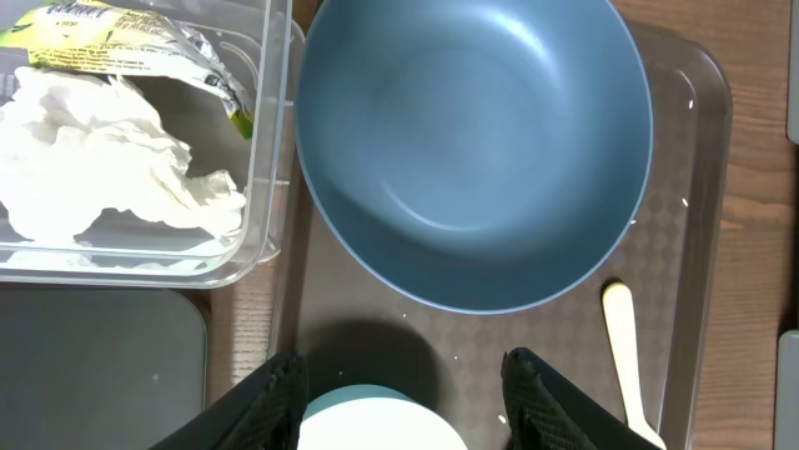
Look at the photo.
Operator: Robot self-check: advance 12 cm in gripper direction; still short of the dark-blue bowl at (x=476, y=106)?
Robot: Yes
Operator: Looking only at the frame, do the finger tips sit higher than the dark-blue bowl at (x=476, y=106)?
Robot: No.
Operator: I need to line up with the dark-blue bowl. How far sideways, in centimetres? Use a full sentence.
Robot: To be in line with the dark-blue bowl, the fingertips should slide 4.7 cm to the right.
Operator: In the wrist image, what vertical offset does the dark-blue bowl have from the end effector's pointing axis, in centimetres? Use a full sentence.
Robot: On the wrist cam picture, the dark-blue bowl is away from where the fingers aim, vertically, by 2.6 cm up.
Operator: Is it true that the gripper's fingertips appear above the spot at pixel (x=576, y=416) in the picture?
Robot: Yes.
